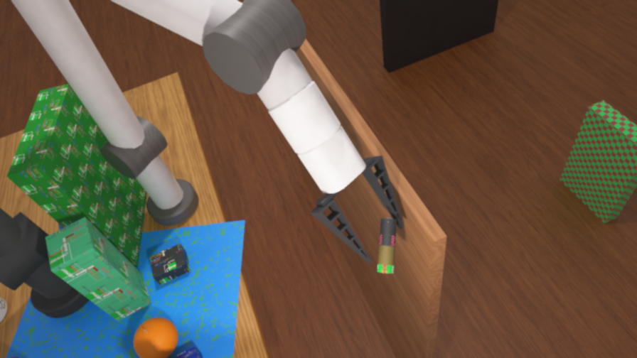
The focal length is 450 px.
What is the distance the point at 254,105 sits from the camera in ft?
7.162

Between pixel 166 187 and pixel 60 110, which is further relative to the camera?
pixel 166 187

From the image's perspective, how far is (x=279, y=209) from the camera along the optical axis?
177.0cm

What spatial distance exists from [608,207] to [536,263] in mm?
291

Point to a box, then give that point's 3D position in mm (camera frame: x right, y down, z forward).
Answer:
(97, 269), at (-357, 146, 733)

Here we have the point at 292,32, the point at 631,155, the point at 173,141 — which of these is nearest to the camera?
the point at 292,32

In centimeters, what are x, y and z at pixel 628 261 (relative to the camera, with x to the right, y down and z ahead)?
(96.7, 25.9, 141.9)

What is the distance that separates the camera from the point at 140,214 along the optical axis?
0.977 meters

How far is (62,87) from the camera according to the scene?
0.802 metres

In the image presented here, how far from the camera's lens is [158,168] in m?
0.877

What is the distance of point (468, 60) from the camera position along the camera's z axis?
213.5 centimetres

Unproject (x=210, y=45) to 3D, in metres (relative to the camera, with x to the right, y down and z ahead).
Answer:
(-0.117, -0.144, 0.490)

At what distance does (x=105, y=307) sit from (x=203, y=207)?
278 mm

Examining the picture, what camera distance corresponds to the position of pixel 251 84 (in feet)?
1.653

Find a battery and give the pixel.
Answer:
[387, 245]

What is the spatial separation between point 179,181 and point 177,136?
7.52 inches

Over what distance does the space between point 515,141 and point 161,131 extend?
133.2 centimetres

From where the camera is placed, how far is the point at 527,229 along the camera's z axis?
1.543 metres

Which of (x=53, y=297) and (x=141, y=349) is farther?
(x=53, y=297)
